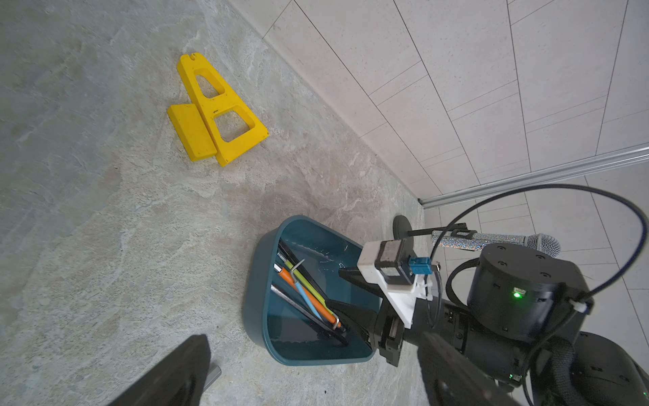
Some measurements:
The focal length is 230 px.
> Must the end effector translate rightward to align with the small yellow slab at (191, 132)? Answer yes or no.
No.
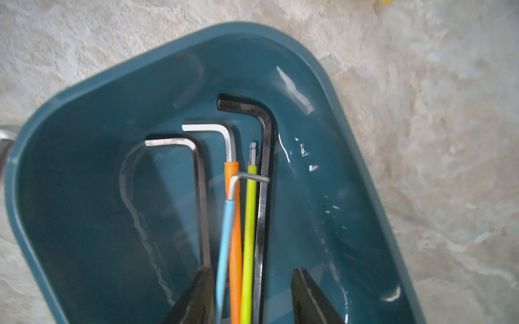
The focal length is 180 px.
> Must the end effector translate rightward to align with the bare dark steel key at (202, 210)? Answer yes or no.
No.
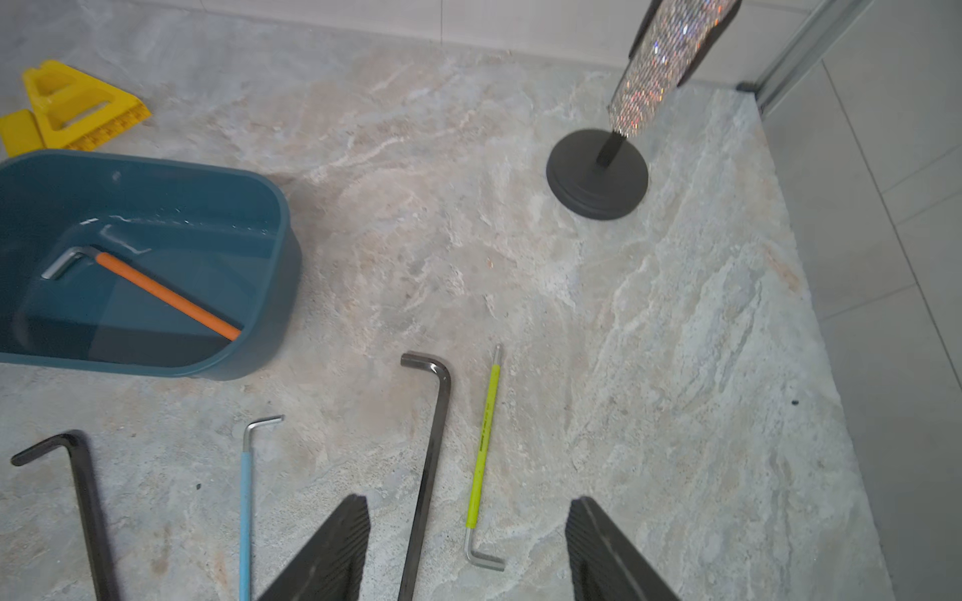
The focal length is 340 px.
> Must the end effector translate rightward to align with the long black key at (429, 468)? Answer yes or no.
No.
